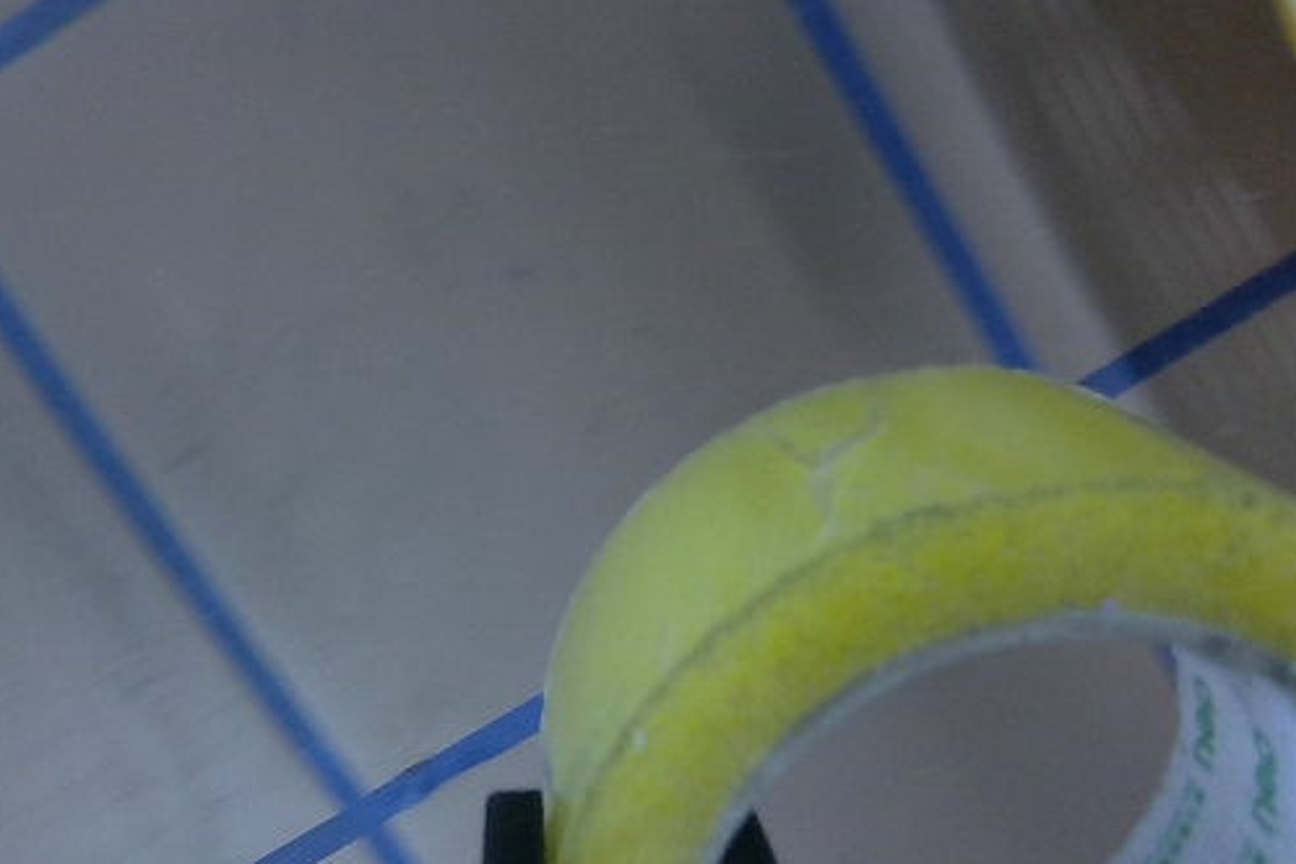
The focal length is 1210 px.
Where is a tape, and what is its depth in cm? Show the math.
Pixel: (883, 524)
Endpoints: (551, 828), (1241, 474)
Size in pixels = sqrt((1241 - 551)^2 + (828 - 474)^2) = 776 px
Physical size ≈ 8.4 cm
Distance from the camera = focal length * physical size / size in pixels = 1210 * 8.4 / 776 = 13.1 cm
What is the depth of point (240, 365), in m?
0.344
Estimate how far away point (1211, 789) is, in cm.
17.5
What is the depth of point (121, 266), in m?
0.339
